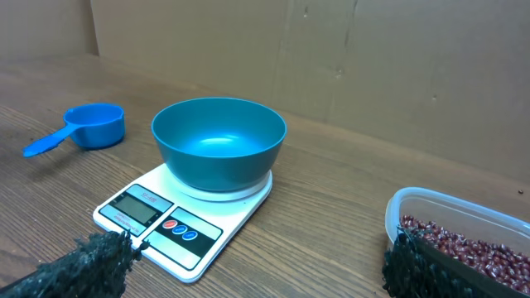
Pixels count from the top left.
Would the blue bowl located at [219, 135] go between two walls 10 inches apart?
Yes.
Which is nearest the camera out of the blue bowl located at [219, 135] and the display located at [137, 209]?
The display is nearer.
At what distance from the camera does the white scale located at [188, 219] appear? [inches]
Somewhere near 12.0 inches.
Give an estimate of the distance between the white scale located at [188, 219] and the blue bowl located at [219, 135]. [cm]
Approximately 15.4 centimeters.
